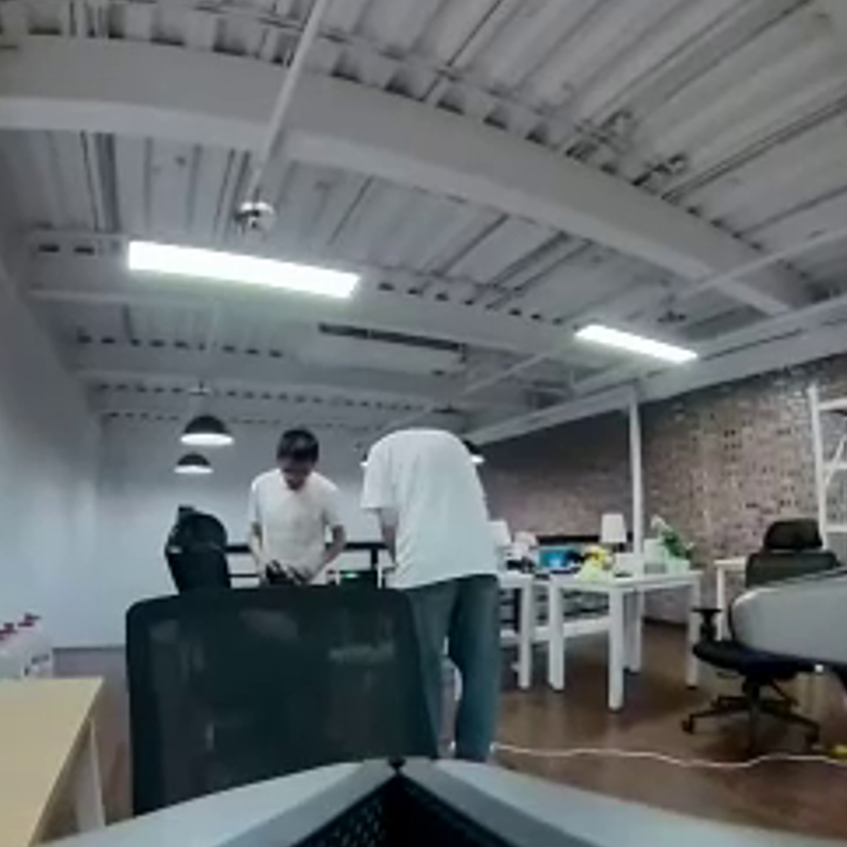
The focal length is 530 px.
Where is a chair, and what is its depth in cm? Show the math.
Location: (281, 698)
Edge pixels: (131, 703), (421, 687)
Size in the image = sqrt((421 - 131)^2 + (703 - 687)^2) = 290 px
True size ≈ 46.7 cm
Distance from the camera = focal length * true size / size in the image = 530 * 46.7 / 290 = 85.3 cm
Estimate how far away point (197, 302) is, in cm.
348.7
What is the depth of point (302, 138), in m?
1.842
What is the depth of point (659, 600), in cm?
494.9
